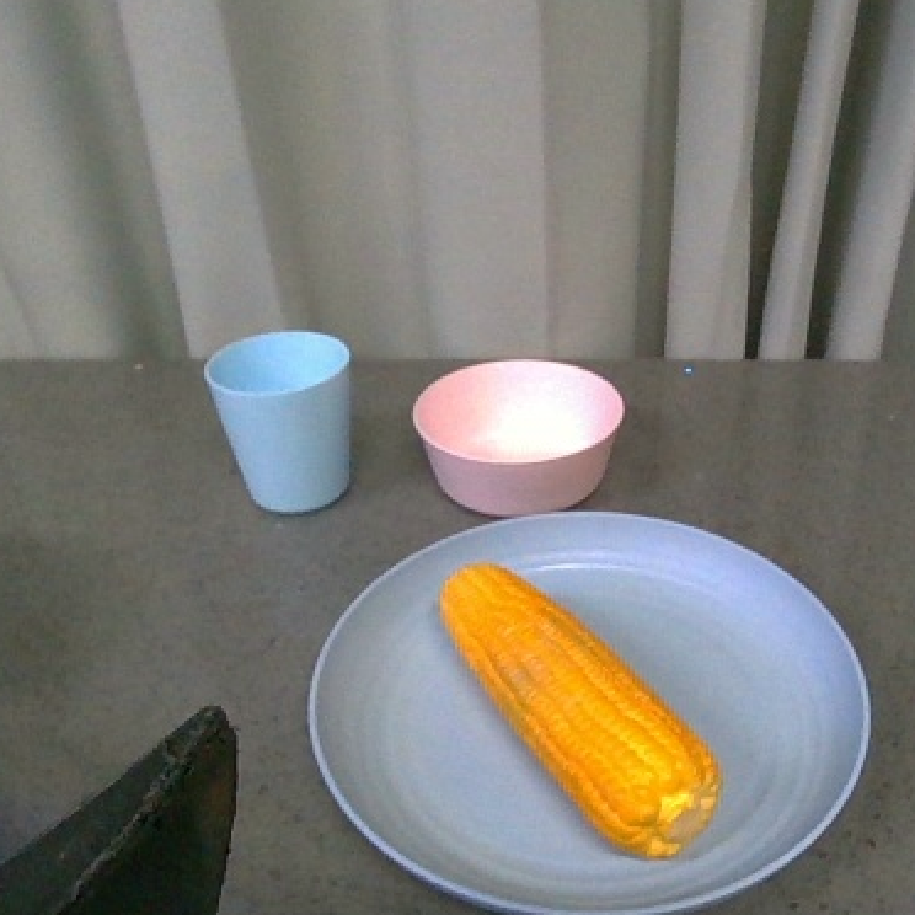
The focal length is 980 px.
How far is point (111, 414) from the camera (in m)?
0.66
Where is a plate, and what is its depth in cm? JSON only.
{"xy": [744, 653], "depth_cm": 44.6}
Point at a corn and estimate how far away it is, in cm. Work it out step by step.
Pixel: (608, 739)
Edge pixels: (531, 748), (620, 660)
Apparent span = sqrt((620 - 531)^2 + (748 - 660)^2) = 125 px
Actual span: about 4.8 cm
Depth = focal length * actual span / apparent span = 980 * 4.8 / 125 = 37.6 cm
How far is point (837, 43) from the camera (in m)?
0.59
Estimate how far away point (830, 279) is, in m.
0.72
